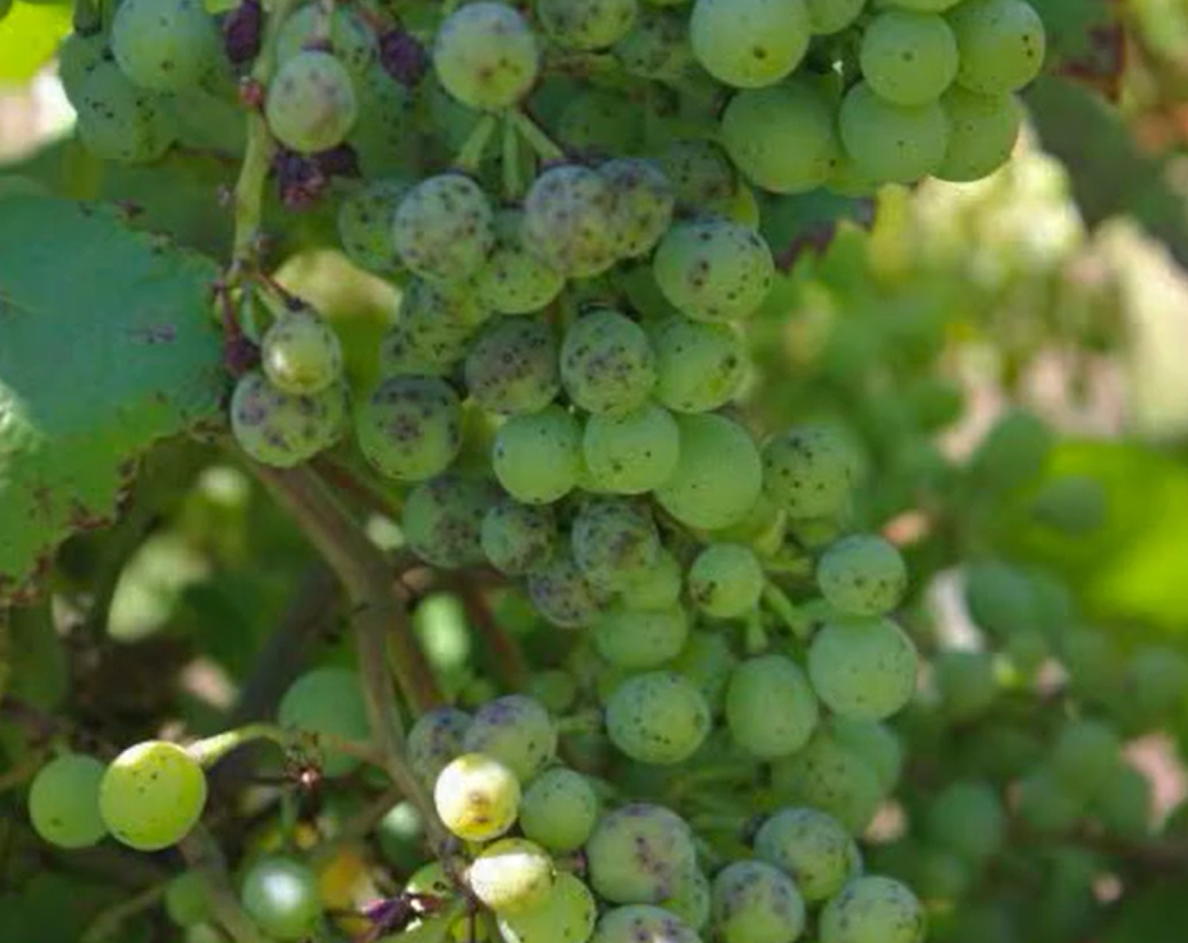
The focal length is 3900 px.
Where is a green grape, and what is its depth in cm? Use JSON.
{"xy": [782, 137], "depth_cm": 42.2}
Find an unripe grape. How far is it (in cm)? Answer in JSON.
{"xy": [714, 269], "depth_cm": 41.4}
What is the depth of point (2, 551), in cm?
43.0
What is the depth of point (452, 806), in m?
0.414
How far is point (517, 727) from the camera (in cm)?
42.3
